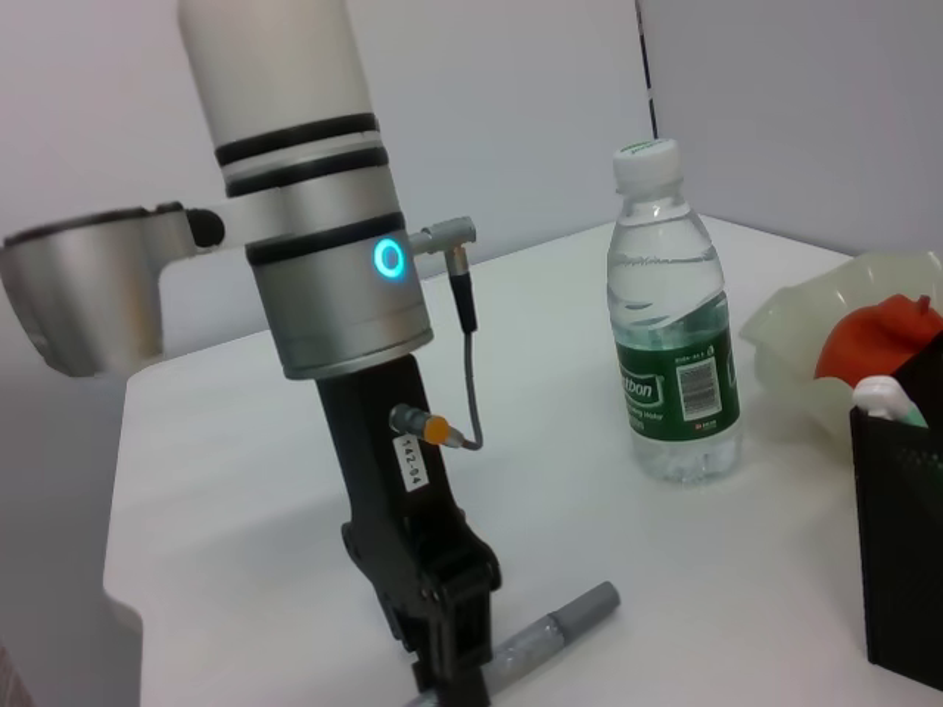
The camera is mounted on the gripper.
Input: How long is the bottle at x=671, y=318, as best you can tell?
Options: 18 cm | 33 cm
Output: 18 cm
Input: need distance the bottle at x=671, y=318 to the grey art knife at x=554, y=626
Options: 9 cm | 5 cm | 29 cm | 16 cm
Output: 16 cm
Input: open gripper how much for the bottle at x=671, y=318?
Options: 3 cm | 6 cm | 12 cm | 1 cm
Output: 6 cm
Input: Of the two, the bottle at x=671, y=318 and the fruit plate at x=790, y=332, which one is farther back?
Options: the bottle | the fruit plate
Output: the fruit plate
